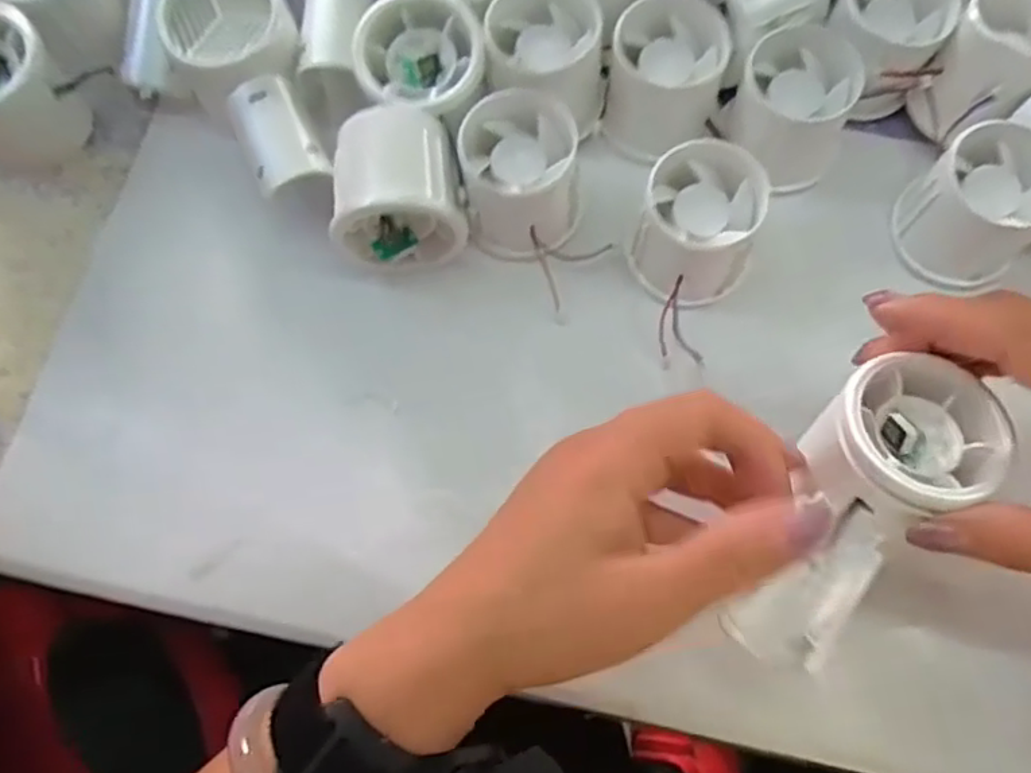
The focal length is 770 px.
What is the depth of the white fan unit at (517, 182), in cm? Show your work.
Edge pixels: (517, 88), (517, 256)
Real span ≈ 7.6 cm
Span in the image = 256 − 88 = 168 px
Distance = focal length × real span / span in the image = 770 × 7.6 / 168 = 34.8 cm
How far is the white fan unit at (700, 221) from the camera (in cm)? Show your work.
Edge pixels: (729, 142), (681, 304)
Real span ≈ 7.5 cm
Span in the image = √((729 − 681)² + (304 − 142)²) = 169 px
Distance = focal length × real span / span in the image = 770 × 7.5 / 169 = 34.2 cm
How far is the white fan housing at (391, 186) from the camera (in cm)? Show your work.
Edge pixels: (399, 104), (399, 269)
Real span ≈ 7.4 cm
Span in the image = 269 − 104 = 165 px
Distance = focal length × real span / span in the image = 770 × 7.4 / 165 = 34.5 cm
